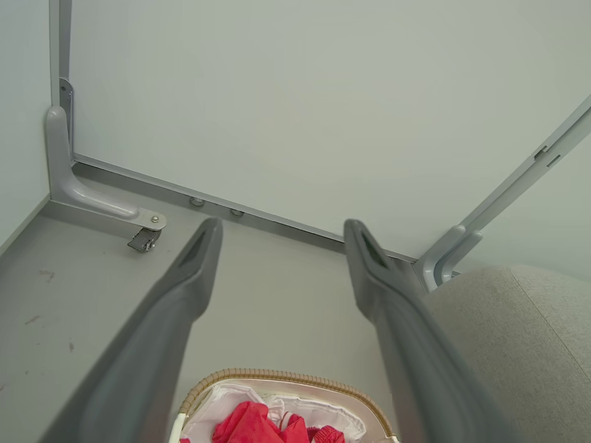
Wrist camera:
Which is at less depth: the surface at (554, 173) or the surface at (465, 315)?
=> The closer one is the surface at (465, 315).
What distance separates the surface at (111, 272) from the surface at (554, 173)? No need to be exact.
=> Around 1.03 metres.
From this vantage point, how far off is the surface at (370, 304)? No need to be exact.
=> About 0.08 metres from the camera.
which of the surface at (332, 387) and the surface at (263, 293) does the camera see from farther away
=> The more distant is the surface at (263, 293).
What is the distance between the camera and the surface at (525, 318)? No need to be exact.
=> The surface at (525, 318) sits about 0.49 metres away.
